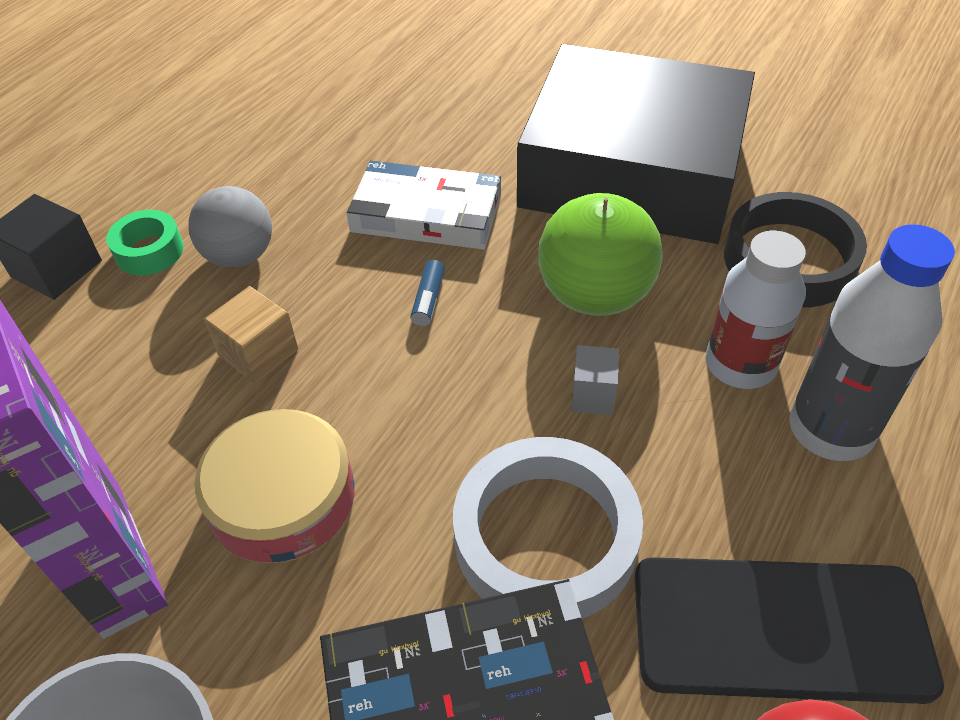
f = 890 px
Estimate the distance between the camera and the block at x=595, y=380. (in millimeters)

530 mm

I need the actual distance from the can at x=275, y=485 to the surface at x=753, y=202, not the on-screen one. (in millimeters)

388 mm

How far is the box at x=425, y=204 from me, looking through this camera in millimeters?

650 mm

